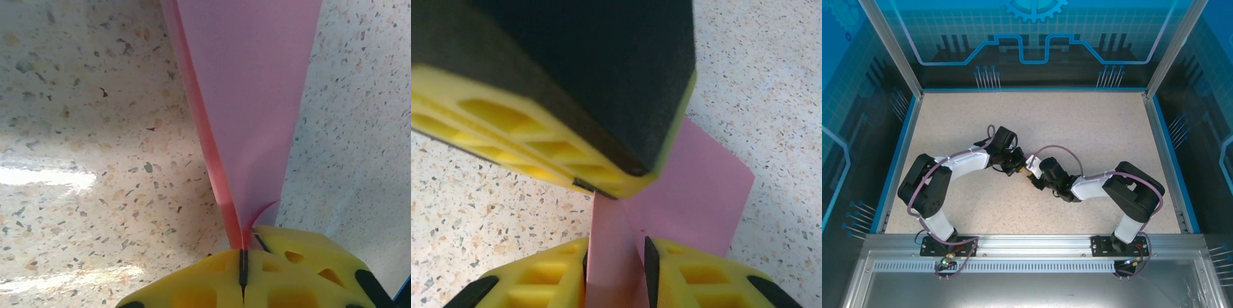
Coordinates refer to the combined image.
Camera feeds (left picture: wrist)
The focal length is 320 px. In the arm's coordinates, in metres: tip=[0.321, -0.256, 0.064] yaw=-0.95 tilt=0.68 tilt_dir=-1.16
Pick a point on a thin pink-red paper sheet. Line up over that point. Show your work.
Thin pink-red paper sheet: at (244, 76)
Where the gripper would land: (162, 176)
Gap right in the image ~ 0.039 m
Gap up in the image ~ 0.032 m
Image right, in the arm's axes = (cos(yaw), sin(yaw)) = (cos(-0.95), sin(-0.95)) = (0.582, -0.813)
Image up, in the arm's axes = (-sin(yaw), cos(yaw)) = (0.813, 0.582)
Move = gap right * image right + gap up * image up = 0.039 * (0.582, -0.813) + 0.032 * (0.813, 0.582) = (0.049, -0.013) m
Target = tip + move = (0.321, -0.256) + (0.049, -0.013) = (0.370, -0.269) m
Length of the move = sqrt(0.049**2 + (-0.013)**2) = 0.051 m
Lined up to begin with (within 0.02 m)? 0.051 >= 0.02, so no
